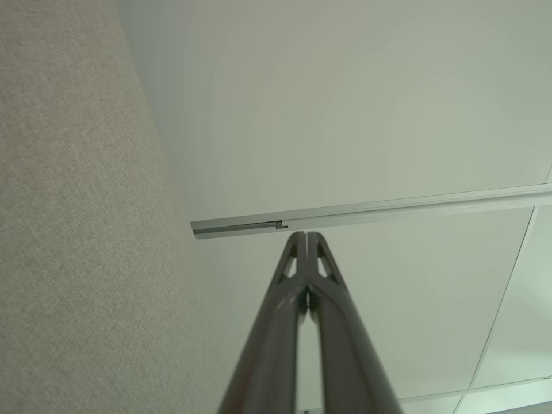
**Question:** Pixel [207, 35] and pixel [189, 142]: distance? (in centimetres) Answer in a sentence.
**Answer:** In the real scene, pixel [207, 35] and pixel [189, 142] are separated by 22.4 centimetres, point to point.

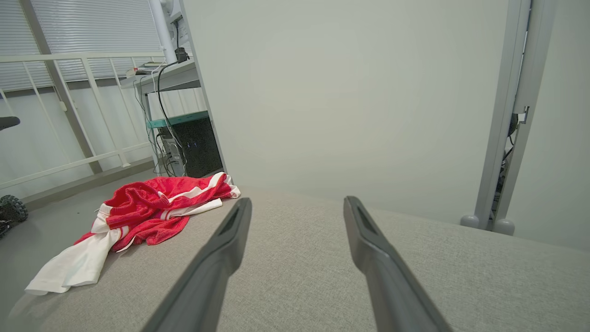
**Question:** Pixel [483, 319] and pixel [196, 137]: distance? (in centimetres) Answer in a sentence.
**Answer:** In the real scene, pixel [483, 319] and pixel [196, 137] are separated by 186.3 centimetres, point to point.

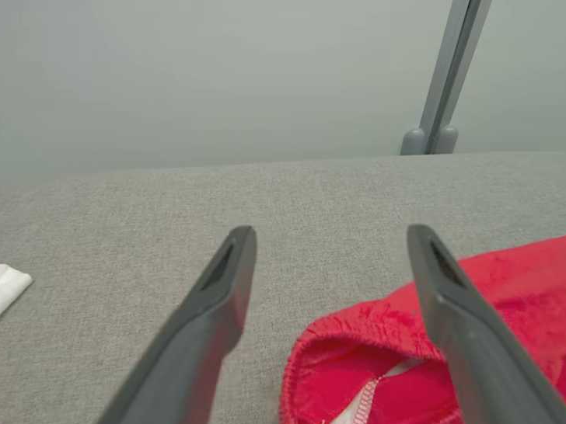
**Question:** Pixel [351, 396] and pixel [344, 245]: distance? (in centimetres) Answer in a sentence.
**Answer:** In the real scene, pixel [351, 396] and pixel [344, 245] are separated by 12.0 centimetres, point to point.

